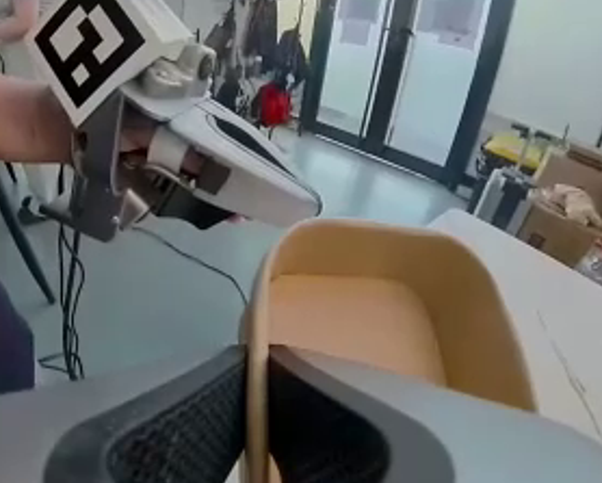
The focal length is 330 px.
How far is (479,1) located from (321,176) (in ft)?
6.107

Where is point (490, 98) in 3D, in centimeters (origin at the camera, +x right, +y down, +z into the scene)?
(149.3, -105.0, 222.5)

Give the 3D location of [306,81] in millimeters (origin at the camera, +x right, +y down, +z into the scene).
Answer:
(80, -1623, 3080)

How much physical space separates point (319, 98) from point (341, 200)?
4.861 feet

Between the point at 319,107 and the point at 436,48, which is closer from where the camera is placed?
the point at 436,48

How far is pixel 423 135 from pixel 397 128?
25.1 cm

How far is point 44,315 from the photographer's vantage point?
102.2 centimetres

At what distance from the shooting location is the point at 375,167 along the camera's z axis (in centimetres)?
285.4

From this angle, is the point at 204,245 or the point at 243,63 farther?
the point at 243,63

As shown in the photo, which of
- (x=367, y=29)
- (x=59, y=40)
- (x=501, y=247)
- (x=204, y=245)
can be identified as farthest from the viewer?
(x=367, y=29)

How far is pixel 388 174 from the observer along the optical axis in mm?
2799

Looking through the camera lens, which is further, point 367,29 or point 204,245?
point 367,29

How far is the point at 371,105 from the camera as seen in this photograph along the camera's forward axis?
2.830 meters

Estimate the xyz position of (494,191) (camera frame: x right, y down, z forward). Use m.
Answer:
(0.989, -0.227, 1.550)

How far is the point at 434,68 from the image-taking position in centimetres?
239.2

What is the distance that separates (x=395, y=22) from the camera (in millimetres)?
2389

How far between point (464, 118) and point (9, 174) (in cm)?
338.7

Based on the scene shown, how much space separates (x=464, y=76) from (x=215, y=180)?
110.33 inches

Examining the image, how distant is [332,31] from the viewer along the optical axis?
2769 mm

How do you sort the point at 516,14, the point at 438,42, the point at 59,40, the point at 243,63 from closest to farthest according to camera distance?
the point at 59,40 < the point at 516,14 < the point at 438,42 < the point at 243,63

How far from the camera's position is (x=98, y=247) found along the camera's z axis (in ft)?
4.501

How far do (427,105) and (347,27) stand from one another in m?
1.061

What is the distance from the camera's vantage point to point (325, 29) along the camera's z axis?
2.769 m
